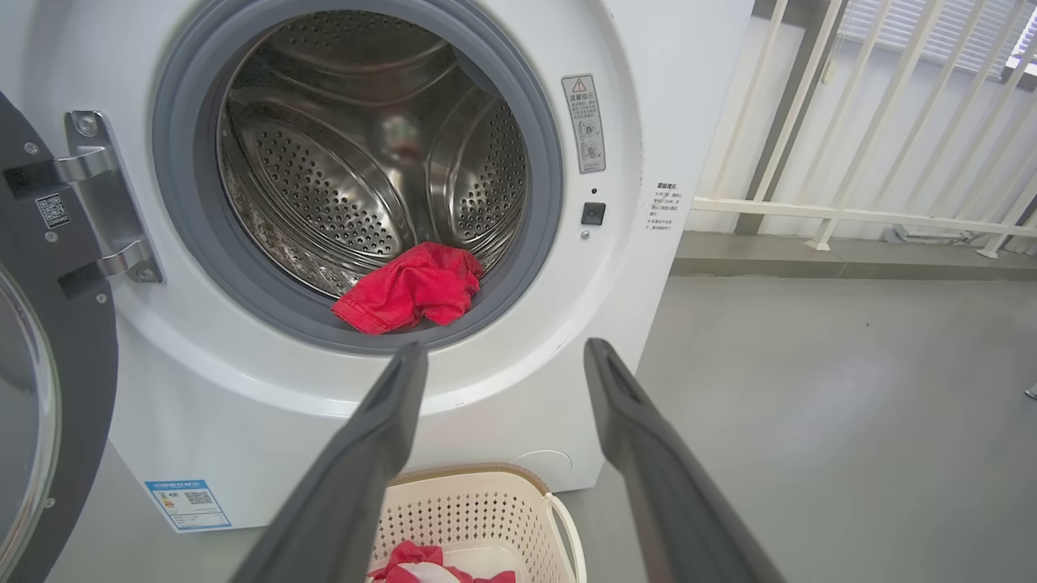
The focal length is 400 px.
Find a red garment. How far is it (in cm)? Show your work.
Position in the image: (426, 282)
Edge pixels: (358, 329), (475, 258)
Size in the image = √((475 - 358)² + (329 - 258)²) = 137 px
True size ≈ 14.7 cm
Depth = focal length × true size / size in the image = 400 × 14.7 / 137 = 42.9 cm
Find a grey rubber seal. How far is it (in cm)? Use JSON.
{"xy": [228, 25], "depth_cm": 25.3}
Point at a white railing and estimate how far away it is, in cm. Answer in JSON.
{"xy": [912, 155], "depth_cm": 153.0}
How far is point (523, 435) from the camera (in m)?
0.510
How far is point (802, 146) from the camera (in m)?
1.516
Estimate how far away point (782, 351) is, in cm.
105.8
